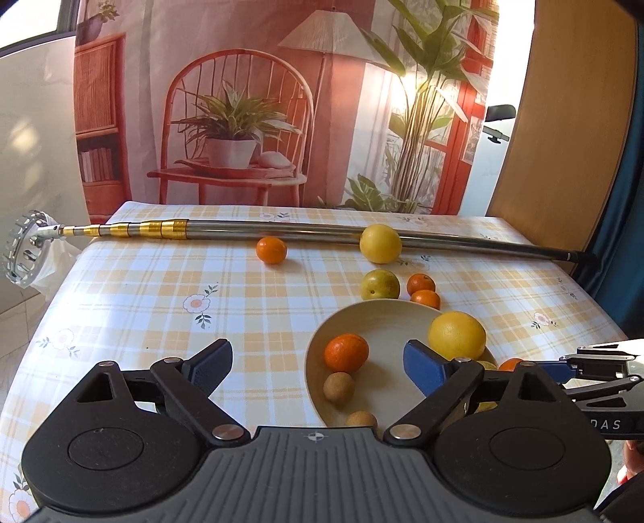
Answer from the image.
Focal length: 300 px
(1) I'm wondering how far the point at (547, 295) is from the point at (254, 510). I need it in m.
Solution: 0.563 m.
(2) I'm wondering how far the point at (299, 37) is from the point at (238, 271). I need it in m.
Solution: 0.612 m.
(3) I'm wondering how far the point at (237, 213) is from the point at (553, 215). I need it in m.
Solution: 0.759 m.
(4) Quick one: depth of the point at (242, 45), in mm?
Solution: 573 mm.
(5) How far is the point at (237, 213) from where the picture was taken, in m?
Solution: 0.509 m.
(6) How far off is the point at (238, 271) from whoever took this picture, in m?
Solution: 0.375 m.
